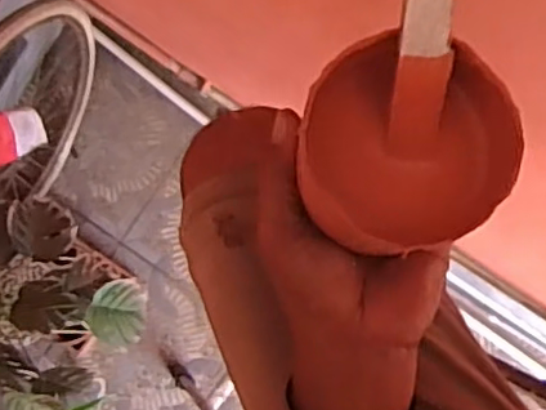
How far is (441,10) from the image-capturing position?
306 mm

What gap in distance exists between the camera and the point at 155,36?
198.3 centimetres

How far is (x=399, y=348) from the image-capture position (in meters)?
0.412

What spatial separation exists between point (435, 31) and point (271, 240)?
0.475 feet

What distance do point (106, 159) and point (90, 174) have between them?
5.9 centimetres

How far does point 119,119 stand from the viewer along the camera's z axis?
2.052m

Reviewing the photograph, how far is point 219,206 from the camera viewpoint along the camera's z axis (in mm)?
473

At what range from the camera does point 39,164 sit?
6.326 feet

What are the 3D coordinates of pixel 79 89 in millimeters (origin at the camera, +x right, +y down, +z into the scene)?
(-493, -290, 1949)

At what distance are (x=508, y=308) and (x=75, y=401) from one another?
120.9cm

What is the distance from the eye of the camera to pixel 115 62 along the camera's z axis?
6.611 ft

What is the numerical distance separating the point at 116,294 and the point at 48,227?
189 millimetres

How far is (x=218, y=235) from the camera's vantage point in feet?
1.576

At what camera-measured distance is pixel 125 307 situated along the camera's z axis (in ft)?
4.219

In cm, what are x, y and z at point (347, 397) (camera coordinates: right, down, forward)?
(3.9, 10.3, 41.0)

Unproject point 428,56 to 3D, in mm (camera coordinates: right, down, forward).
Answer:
(60, -58, 319)
